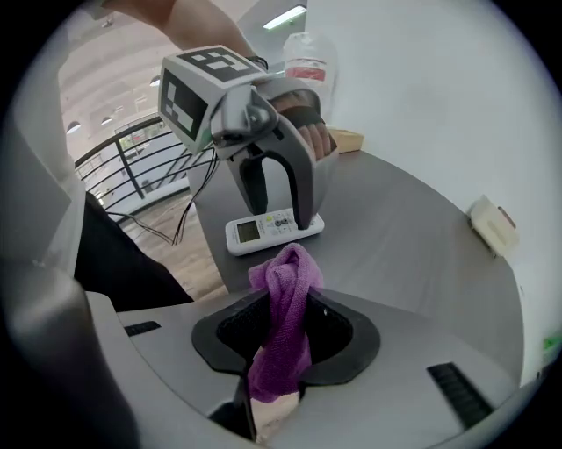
Of the point at 408,216 and the point at 226,236, which lies nearer to the camera? Reply in plain English.
Answer:
Pretty sure it's the point at 226,236.
Depth to the point at 198,254, please. Reply in plain English.
Answer:
It's roughly 99.2 cm from the lens.
Quick one: depth of the point at 219,187? Reply in plain English.
Answer:
It's 27.4 cm away.
How much distance separates the camera from the point at 356,201? Reply in plain English.
Answer:
It's roughly 25.9 cm from the lens.
20 cm: is the point at 251,116 farther than that from the camera? Answer yes or no.
Answer:
no
what is distance of the point at 236,235 to the camera
Reply in plain English.
Answer:
16.3 cm.
How distant is the point at 236,235 from the point at 226,236? Reply in plain English.
Answer:
Straight line: 2.6 cm.
